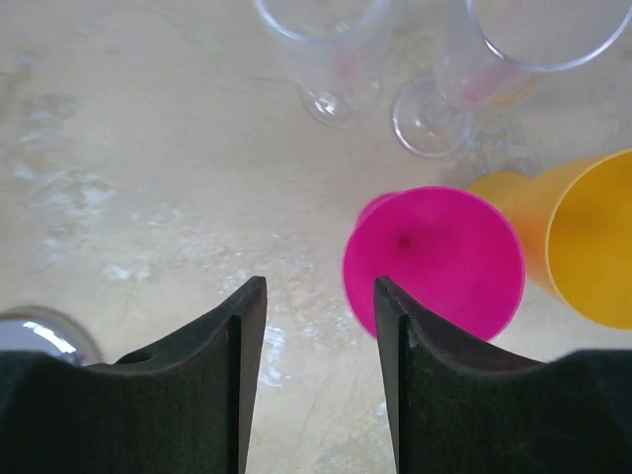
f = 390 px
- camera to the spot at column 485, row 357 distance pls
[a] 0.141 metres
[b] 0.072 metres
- [b]
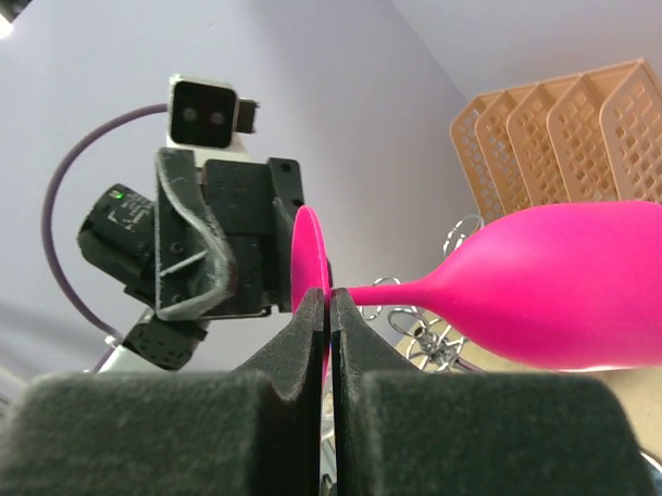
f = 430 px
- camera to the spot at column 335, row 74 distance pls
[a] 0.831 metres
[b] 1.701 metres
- [a]
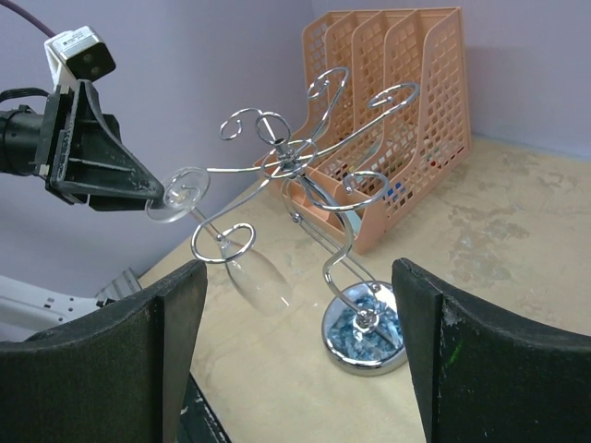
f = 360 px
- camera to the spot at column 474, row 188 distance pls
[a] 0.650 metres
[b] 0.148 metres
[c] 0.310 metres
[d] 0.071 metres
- [a]
